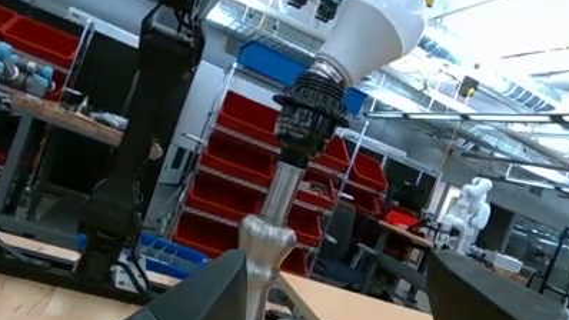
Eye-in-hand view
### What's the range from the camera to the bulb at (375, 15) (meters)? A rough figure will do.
0.3m

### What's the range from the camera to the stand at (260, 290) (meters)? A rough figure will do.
0.3m

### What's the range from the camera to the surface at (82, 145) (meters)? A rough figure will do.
3.5m

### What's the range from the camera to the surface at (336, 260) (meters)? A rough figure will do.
4.1m

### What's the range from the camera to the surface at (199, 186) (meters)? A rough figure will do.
3.5m

